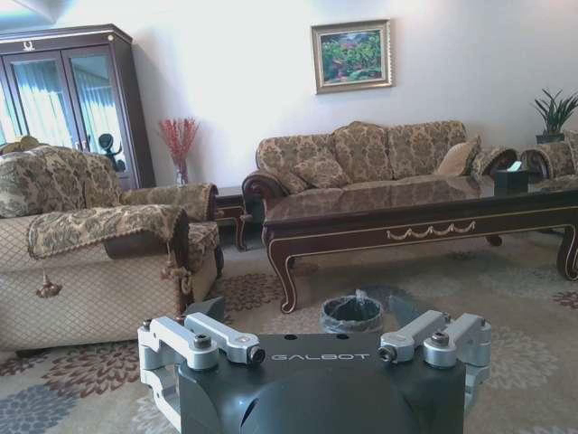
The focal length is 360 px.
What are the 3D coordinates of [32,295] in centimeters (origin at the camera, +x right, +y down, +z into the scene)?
(-117.2, 33.1, 160.1)

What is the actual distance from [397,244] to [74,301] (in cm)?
157.6

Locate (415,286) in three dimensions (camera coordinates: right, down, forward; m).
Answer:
(0.720, 0.367, 2.042)

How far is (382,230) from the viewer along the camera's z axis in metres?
1.80

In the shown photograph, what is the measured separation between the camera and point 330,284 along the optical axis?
7.247 feet

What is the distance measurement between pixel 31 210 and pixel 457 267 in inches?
91.68

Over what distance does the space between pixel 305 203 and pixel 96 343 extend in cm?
134.7

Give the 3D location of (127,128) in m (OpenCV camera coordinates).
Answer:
(-1.509, -0.866, 3.284)

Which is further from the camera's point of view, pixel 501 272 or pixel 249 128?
pixel 249 128

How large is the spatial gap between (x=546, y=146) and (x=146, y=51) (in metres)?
3.64

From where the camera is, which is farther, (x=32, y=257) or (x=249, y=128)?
(x=249, y=128)

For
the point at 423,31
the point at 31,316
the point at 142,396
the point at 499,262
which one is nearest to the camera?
the point at 142,396

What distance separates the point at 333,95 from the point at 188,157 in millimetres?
1652

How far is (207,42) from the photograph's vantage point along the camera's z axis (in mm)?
3526

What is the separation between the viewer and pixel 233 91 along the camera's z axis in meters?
3.63

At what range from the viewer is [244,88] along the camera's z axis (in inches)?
142.78

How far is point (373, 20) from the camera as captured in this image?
348.7cm

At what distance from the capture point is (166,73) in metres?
3.58

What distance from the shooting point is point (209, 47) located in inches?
139.30

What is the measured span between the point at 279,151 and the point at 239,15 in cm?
140.3

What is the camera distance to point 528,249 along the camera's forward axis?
2.44 meters

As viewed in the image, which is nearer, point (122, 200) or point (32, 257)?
point (32, 257)

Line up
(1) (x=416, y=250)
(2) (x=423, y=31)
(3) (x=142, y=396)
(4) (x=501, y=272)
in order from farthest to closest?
(2) (x=423, y=31)
(1) (x=416, y=250)
(4) (x=501, y=272)
(3) (x=142, y=396)
